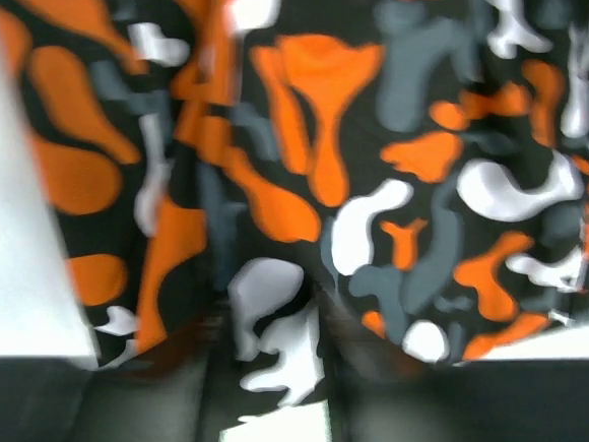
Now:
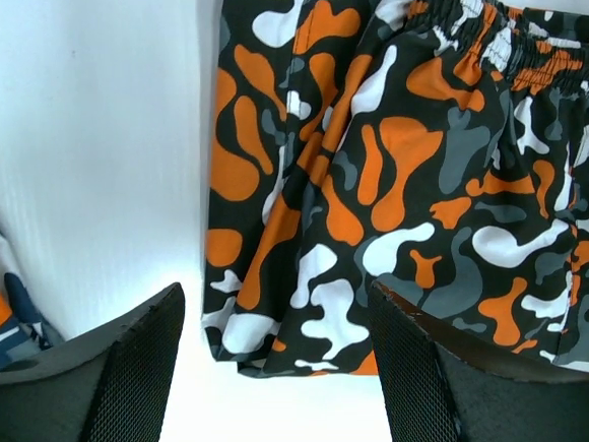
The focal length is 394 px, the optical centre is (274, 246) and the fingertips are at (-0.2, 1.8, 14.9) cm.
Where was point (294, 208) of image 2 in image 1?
[190, 205]
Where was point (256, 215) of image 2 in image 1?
[129, 228]
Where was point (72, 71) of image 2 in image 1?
out of view
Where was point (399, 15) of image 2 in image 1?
out of view
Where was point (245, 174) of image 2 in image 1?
[90, 171]
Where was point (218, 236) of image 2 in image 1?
[84, 266]
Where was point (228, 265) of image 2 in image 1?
[111, 300]
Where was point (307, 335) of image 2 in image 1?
[256, 391]
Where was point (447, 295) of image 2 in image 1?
[427, 272]
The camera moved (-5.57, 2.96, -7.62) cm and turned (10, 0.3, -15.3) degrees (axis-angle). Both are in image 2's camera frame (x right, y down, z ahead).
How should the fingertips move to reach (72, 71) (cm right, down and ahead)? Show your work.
In image 1: out of view, so can't triangulate
Depth ≈ 19.2 cm
Right of the camera = (x − centre x) × depth ÷ focal length = (72 − 274) × 19.2 ÷ 394 = -9.8 cm
Down from the camera = (y − centre y) × depth ÷ focal length = (71 − 246) × 19.2 ÷ 394 = -8.5 cm
From the fingertips = (right, down, depth) − fingertips = (-9.8, -8.5, 19.2) − (-0.2, 1.8, 14.9) = (-9.6, -10.3, 4.3) cm
Between the fingers? no
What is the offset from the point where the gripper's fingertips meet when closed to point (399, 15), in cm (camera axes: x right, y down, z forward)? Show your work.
In image 1: out of view, so can't triangulate
Depth ≈ 20.9 cm
Right of the camera ≈ 6.8 cm
Down from the camera ≈ -12.5 cm
From the fingertips = (right, down, depth) − fingertips = (6.8, -12.5, 20.9) − (-0.2, 1.8, 14.9) = (7.0, -14.3, 6.0) cm
Between the fingers? no
